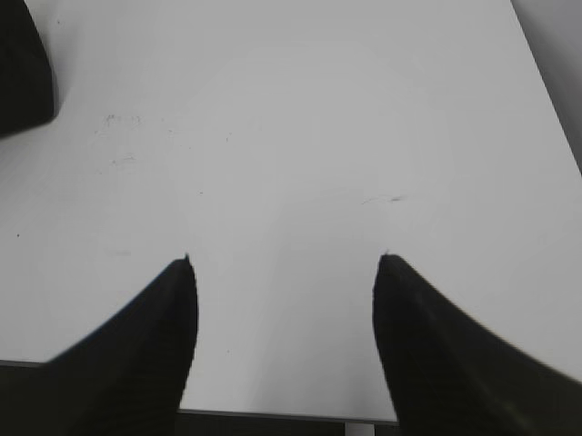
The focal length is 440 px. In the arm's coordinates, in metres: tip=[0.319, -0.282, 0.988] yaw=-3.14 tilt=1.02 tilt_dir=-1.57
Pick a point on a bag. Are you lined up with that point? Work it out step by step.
Bag: pixel (23, 68)
Spot straight below the gripper: (283, 418)
Gap right in the image ≈ -0.227 m
Gap up in the image ≈ 0.276 m
Image right, in the arm's axes = (cos(yaw), sin(yaw)) = (cos(-3.14), sin(-3.14)) = (-1.000, -0.002)
Image up, in the arm's axes = (-sin(yaw), cos(yaw)) = (0.002, -1.000)
Move = gap right * image right + gap up * image up = -0.227 * (-1.000, -0.002) + 0.276 * (0.002, -1.000) = (0.228, -0.276) m
Goal = tip + move = (0.319, -0.282) + (0.228, -0.276) = (0.547, -0.558) m
Distance to move = sqrt(0.228^2 + (-0.276)^2) = 0.358 m
Lined up (within 0.02 m)? 0.358 >= 0.02, so no
